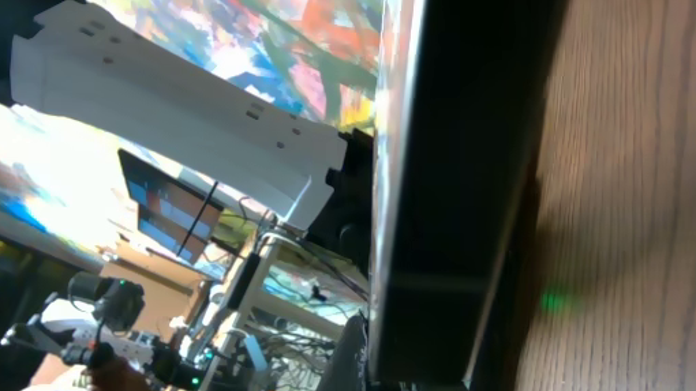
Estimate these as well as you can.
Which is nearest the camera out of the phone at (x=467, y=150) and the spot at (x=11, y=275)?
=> The phone at (x=467, y=150).
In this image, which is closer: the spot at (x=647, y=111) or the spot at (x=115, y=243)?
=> The spot at (x=647, y=111).
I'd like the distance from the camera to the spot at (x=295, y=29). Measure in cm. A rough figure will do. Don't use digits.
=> Ninety-nine centimetres.
